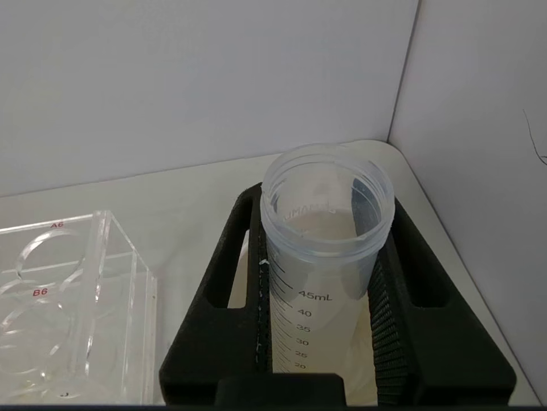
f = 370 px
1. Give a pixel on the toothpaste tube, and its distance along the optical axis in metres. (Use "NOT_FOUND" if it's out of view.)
NOT_FOUND
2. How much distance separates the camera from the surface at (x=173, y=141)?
0.283 m or so.
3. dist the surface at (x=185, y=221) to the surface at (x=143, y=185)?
About 0.054 m, straight-line.
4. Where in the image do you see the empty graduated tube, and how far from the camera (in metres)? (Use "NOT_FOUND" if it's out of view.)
(x=323, y=252), 0.090 m
